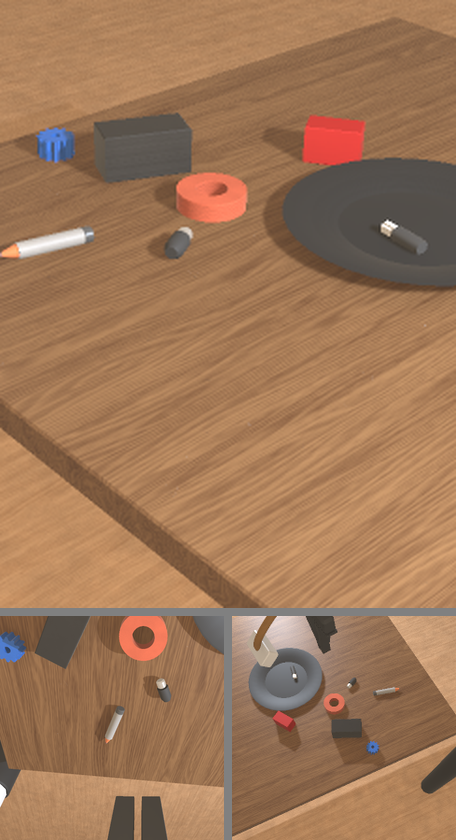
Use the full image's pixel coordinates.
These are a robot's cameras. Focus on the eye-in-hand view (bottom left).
Q: How far across, left or right, is the block at (61, 638) from the jaws (cm)? Count left as positive.
A: +10.0
Q: Are my finger tips less than 60 centimeters off from the marker at (114, 723)?
A: yes
Q: How far apart sideways are the gripper tips and the gear at (9, 646), and in what direction (cm)? Use signs: + is left.
A: +18.4
